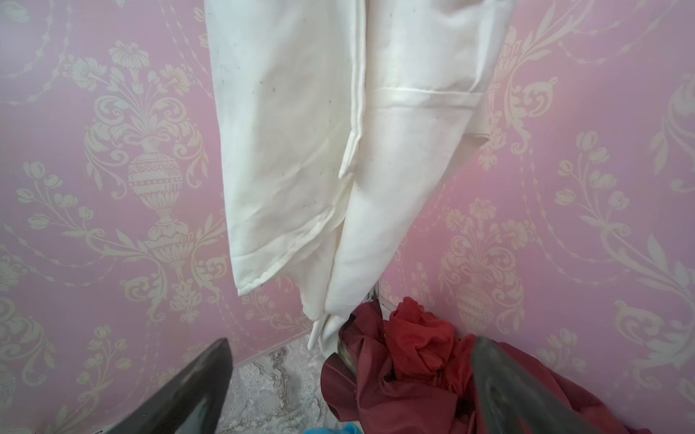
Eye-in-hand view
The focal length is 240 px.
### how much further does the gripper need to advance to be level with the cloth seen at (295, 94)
3.5 inches

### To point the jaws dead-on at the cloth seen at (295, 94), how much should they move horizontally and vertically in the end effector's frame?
1.1 inches left / 3.2 inches up

